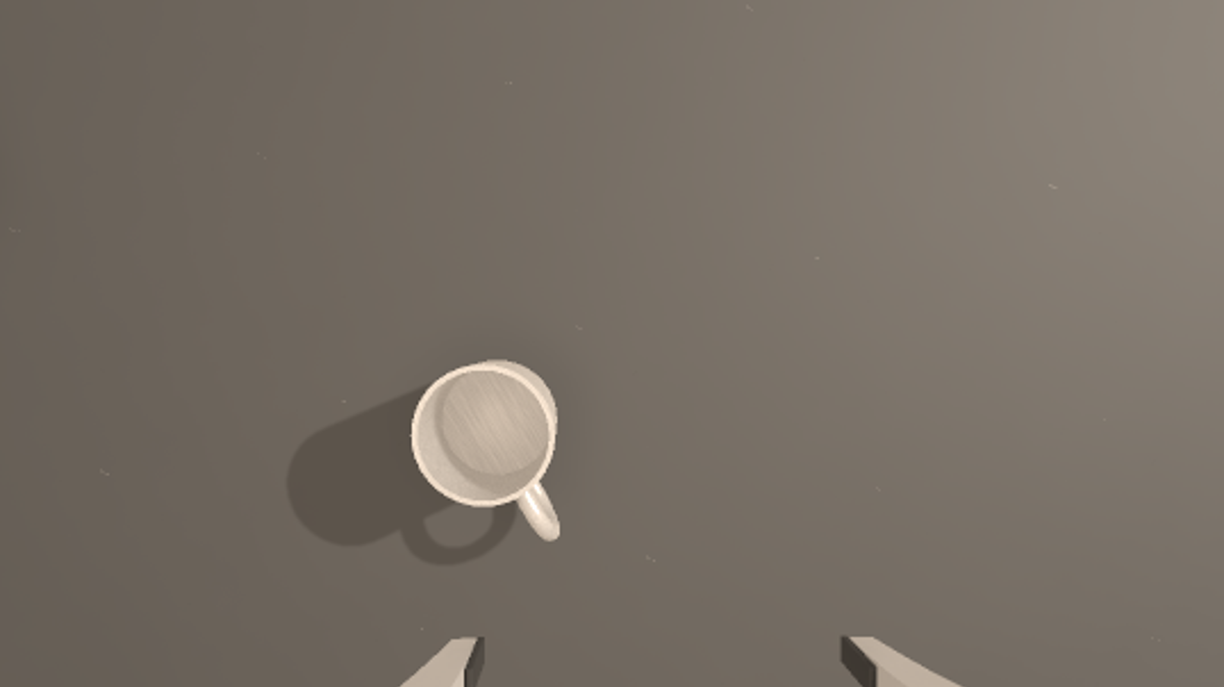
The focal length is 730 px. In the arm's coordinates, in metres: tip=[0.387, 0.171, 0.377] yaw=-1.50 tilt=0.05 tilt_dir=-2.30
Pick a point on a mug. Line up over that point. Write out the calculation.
Mug: pixel (490, 440)
Spot straight below the gripper: (596, 434)
Offset right in the picture ≈ -0.066 m
Offset up in the picture ≈ -0.002 m
Picture right, in the arm's axes = (cos(yaw), sin(yaw)) = (cos(-1.50), sin(-1.50)) = (0.071, -0.997)
Picture up, in the arm's axes = (-sin(yaw), cos(yaw)) = (0.997, 0.071)
Move = offset right · picture right + offset up · picture up = -0.066 · (0.071, -0.997) + (-0.002) · (0.997, 0.071) = (-0.007, 0.066) m
New position = tip + move = (0.387, 0.171) + (-0.007, 0.066) = (0.380, 0.237) m
Length of the move = √((-0.007)² + 0.066²) = 0.066 m
Lined up before moving (within 0.02 m)? 0.066 ≥ 0.02, so no
